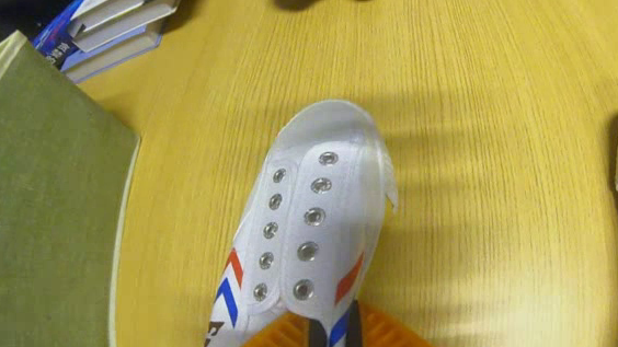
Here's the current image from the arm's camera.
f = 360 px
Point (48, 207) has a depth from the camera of 21 centimetres.
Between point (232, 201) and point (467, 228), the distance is 17 centimetres.
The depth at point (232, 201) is 26 centimetres.
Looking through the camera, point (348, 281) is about 14 centimetres away.
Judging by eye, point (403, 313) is 19 centimetres from the camera.
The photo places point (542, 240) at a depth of 18 centimetres.
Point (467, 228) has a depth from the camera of 20 centimetres.
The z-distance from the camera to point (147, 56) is 40 centimetres.
